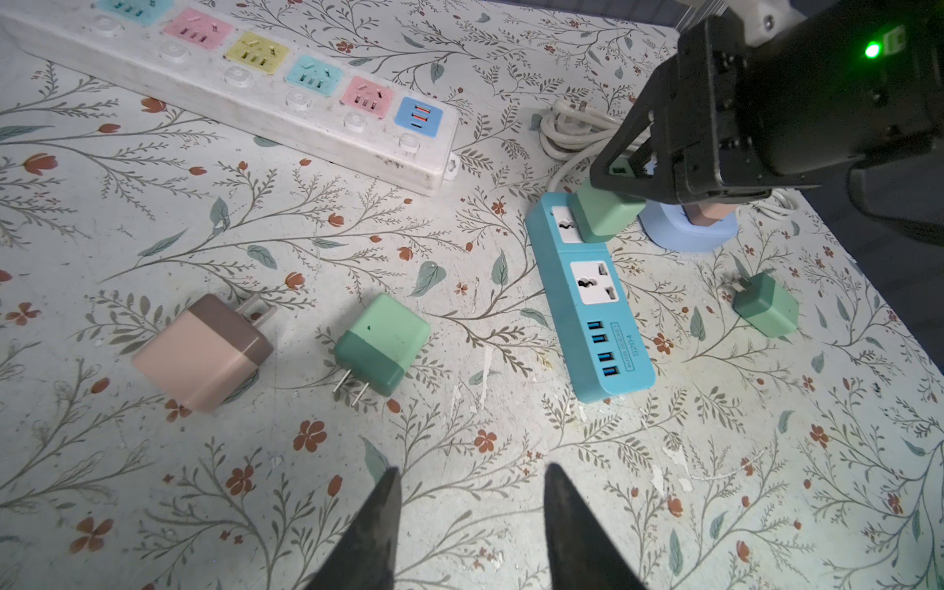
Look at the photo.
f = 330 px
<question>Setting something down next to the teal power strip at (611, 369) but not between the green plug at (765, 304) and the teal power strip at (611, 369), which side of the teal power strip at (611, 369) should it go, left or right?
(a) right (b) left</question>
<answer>b</answer>
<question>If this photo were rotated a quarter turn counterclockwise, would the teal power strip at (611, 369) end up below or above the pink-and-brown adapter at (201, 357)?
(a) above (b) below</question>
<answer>a</answer>
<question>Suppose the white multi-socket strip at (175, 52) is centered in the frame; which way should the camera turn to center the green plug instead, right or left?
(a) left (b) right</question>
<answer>b</answer>
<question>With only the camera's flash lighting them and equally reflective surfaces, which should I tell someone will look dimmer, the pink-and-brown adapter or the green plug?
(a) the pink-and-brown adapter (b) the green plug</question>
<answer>b</answer>
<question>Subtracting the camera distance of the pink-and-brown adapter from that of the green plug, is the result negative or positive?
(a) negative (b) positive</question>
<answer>b</answer>
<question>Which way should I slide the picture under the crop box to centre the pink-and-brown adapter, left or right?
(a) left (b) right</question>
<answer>b</answer>
